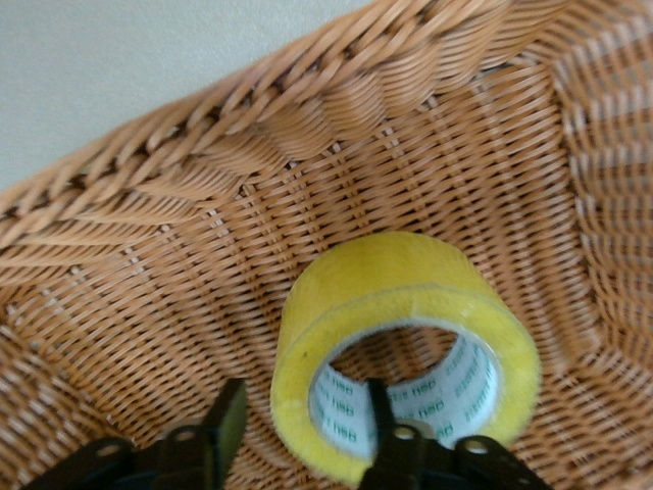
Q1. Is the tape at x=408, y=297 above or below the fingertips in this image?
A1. Above

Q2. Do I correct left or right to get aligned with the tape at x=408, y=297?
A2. Right

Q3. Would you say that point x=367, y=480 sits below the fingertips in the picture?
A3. Yes

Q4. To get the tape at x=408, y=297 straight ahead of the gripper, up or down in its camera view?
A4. Up

